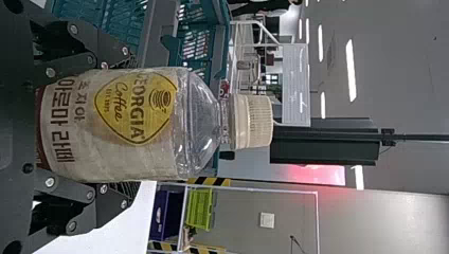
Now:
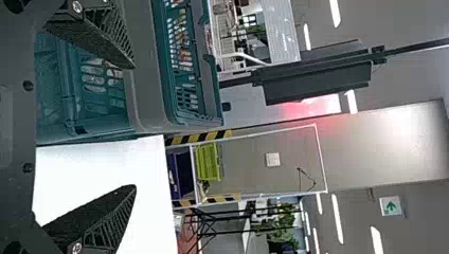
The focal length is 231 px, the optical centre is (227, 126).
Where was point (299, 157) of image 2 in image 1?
[295, 223]
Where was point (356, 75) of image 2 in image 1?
[364, 152]
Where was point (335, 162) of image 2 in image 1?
[332, 238]
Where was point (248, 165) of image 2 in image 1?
[240, 221]
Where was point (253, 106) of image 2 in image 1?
[257, 160]
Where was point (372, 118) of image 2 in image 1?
[378, 198]
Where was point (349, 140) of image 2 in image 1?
[351, 217]
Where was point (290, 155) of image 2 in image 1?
[286, 219]
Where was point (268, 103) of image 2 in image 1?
[272, 160]
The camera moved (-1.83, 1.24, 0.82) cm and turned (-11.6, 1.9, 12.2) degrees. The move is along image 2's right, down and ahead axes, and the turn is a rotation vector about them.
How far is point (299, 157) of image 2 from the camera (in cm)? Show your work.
Same point in image 1: (295, 223)
Lens distortion: small
Without the rotation = (295, 223) rotated by (11.6, -1.9, -12.2) degrees = (296, 157)
Parallax in x = 296 - 299 = -3 px, too small to triangulate
Estimated depth ≈ 219.7 cm
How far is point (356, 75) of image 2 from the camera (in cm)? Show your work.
Same point in image 1: (364, 152)
Lens distortion: small
Without the rotation = (364, 152) rotated by (11.6, -1.9, -12.2) degrees = (353, 77)
Parallax in x = 353 - 356 = -3 px, too small to triangulate
Estimated depth ≈ 151.3 cm
